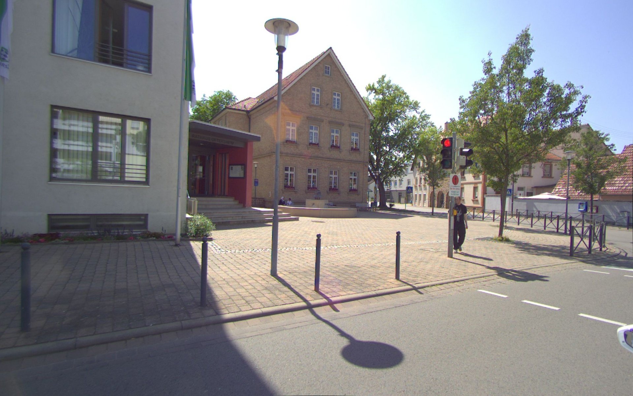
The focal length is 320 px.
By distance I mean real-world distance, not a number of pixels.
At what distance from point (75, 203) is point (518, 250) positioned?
13.1 metres

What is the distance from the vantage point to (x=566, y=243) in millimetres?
12418

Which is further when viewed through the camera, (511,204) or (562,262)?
(511,204)

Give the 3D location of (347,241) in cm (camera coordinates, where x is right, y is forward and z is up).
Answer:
(90, 1038, -127)

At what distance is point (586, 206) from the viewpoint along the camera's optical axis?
2949 cm

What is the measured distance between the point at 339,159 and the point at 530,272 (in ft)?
88.7

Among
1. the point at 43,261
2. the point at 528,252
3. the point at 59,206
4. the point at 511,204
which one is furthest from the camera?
the point at 511,204

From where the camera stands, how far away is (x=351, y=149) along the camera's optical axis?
34188 mm

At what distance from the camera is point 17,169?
27.2 ft

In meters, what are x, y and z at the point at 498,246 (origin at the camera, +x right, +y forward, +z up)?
(5.99, 10.80, -1.48)

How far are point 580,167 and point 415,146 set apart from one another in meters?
15.1

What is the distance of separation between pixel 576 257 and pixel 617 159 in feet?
89.3

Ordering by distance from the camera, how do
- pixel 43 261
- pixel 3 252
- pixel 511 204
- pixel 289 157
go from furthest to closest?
1. pixel 511 204
2. pixel 289 157
3. pixel 3 252
4. pixel 43 261

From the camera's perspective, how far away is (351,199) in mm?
34599

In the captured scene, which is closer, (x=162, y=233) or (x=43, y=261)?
(x=43, y=261)

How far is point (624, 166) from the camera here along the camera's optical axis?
3158 centimetres

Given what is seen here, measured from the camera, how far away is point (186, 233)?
949 centimetres

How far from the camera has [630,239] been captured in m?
16.1

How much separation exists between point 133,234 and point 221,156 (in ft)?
33.8

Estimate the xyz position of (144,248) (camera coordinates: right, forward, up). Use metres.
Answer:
(-4.03, 7.50, -1.07)

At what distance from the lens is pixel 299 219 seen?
1665 cm

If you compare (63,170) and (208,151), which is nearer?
(63,170)

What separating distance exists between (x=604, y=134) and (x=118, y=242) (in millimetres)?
37228
